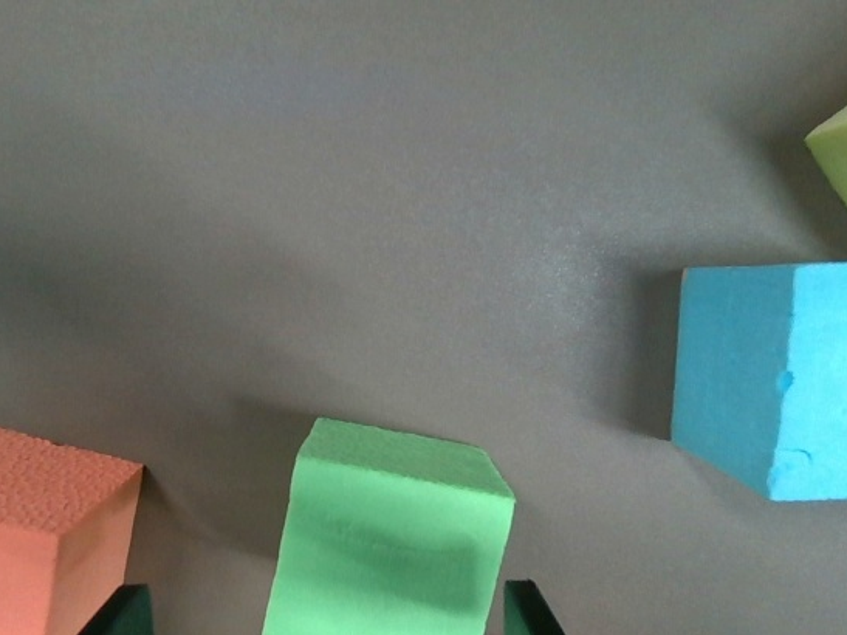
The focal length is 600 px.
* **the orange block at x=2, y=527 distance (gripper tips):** 4 in
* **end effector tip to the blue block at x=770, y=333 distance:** 5 in
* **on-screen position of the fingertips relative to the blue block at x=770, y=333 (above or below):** below
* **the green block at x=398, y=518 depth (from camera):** 6 in
